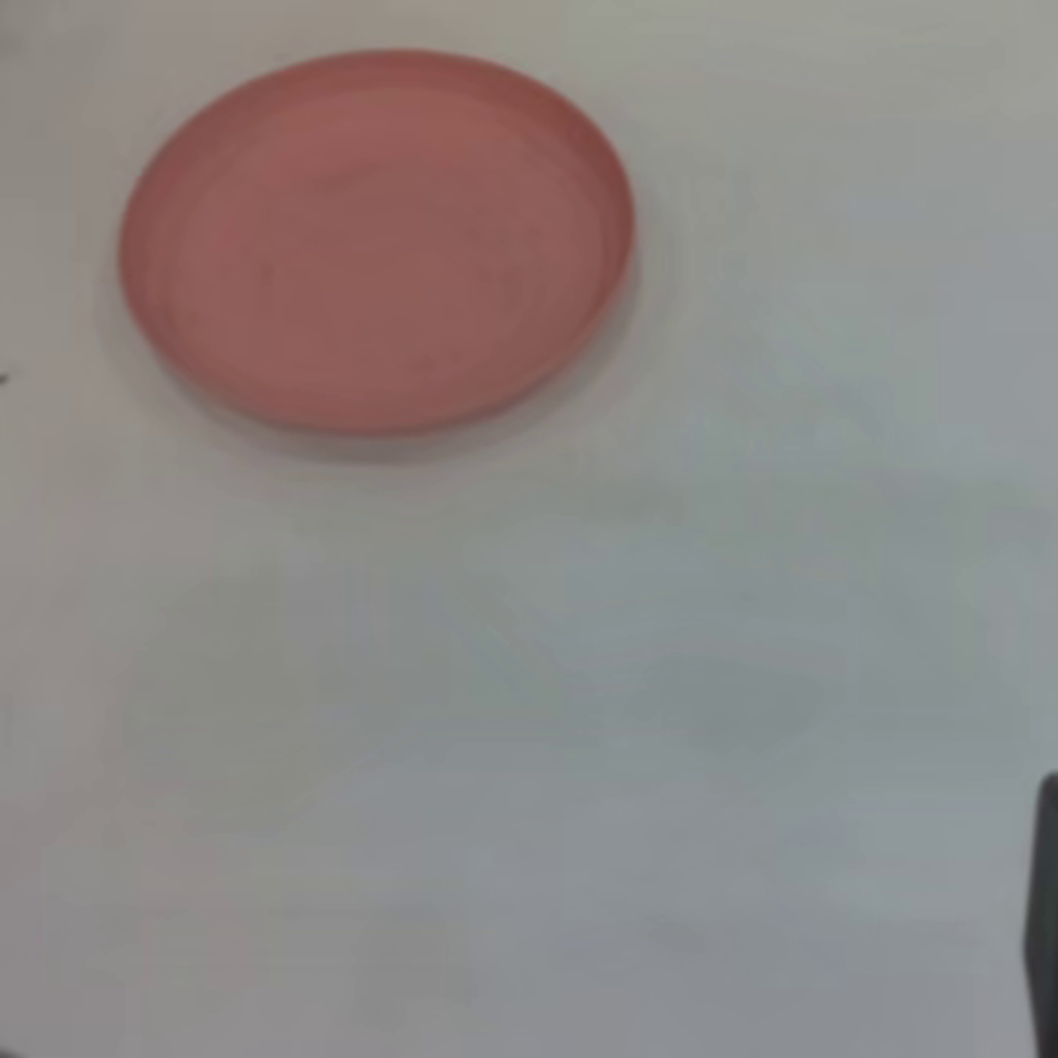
Question: Determine the physical width of the pink plate @ (375, 243). (in cm)
Answer: roughly 20.4 cm

